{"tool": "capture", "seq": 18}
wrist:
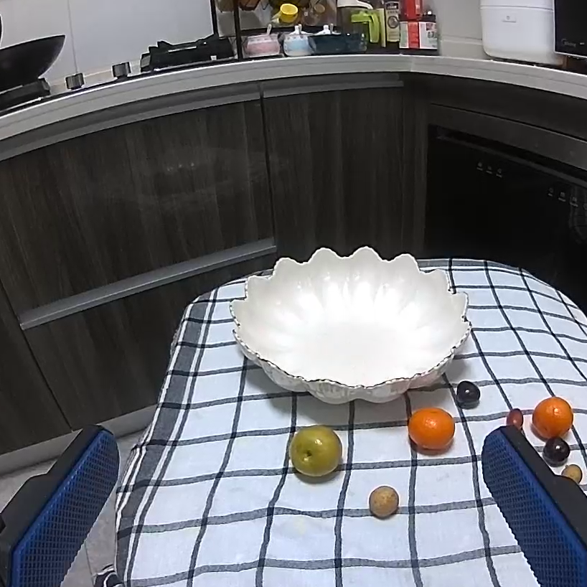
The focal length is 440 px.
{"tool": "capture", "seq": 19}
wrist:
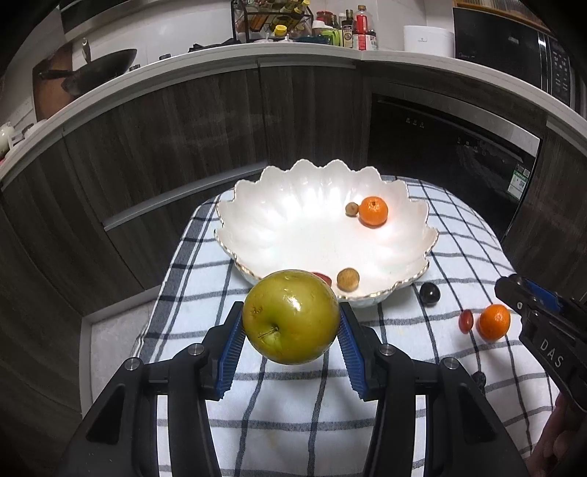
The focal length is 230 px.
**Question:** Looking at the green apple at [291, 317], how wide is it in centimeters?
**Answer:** 4.4

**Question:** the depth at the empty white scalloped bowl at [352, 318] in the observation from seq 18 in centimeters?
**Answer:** 60.2

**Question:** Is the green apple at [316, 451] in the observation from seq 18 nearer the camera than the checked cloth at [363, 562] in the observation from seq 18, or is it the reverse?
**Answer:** checked cloth

